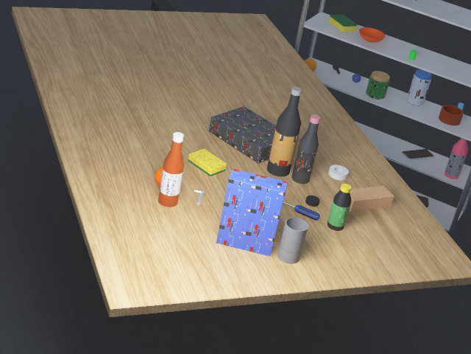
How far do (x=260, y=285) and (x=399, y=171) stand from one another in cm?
209.5

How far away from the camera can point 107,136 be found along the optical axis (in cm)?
304.5

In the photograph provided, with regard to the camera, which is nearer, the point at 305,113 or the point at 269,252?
the point at 269,252

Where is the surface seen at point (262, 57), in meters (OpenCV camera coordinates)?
(0.109, -0.483, 3.777)

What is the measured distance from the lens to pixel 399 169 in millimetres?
4475

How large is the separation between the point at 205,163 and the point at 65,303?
0.76 m

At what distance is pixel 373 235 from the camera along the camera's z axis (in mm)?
2815

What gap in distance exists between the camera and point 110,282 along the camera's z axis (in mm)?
2421

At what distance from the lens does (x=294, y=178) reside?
3.00 metres

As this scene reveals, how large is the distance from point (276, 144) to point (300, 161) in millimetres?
93

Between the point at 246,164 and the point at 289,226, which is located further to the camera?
the point at 246,164

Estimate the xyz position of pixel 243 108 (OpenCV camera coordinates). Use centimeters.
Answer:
(3.0, -24.1, 325.0)

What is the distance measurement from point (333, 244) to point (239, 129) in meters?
0.59

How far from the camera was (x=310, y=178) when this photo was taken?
3.04 metres

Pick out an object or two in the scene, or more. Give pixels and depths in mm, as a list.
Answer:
- bottle [172, 173]: 2696 mm
- screwdriver [305, 212]: 2830 mm

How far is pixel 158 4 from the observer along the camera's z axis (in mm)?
4241

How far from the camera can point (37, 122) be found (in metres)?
4.27

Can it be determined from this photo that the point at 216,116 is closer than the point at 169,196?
No
